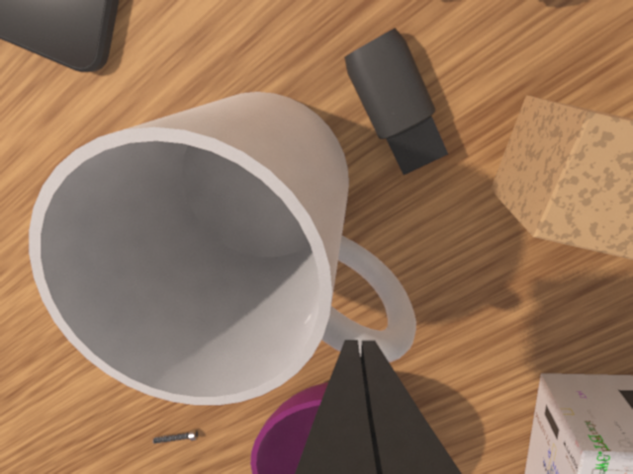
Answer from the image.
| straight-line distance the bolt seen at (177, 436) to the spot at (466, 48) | 26.0cm. |
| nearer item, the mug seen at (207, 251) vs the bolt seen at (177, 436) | The mug. |
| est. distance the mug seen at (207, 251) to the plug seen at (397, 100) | 10.5cm. |
